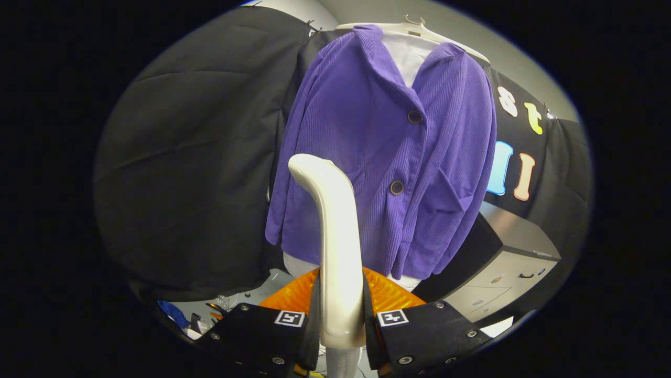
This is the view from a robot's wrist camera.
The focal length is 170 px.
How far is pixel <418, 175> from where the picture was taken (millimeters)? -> 216 mm
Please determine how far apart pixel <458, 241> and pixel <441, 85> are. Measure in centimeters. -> 31.9 cm
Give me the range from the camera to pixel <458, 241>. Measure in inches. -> 10.5 in
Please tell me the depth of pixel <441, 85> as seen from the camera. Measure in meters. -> 0.174 m
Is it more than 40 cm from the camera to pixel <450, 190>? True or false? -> false
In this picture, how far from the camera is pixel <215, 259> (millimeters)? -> 640 mm
